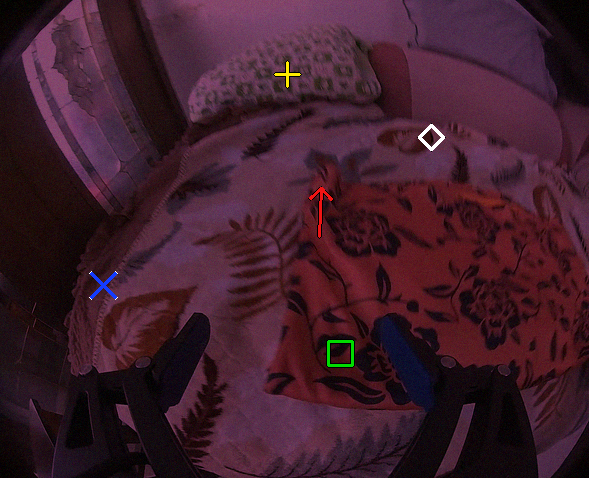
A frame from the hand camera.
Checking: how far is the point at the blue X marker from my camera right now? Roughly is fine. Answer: About 26 centimeters.
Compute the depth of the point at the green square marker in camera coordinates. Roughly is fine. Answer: About 15 centimeters.
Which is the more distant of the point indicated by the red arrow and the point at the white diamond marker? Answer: The point at the white diamond marker.
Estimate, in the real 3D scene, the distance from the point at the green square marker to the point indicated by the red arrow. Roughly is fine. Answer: About 18 centimeters.
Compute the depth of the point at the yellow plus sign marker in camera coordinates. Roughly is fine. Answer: About 40 centimeters.
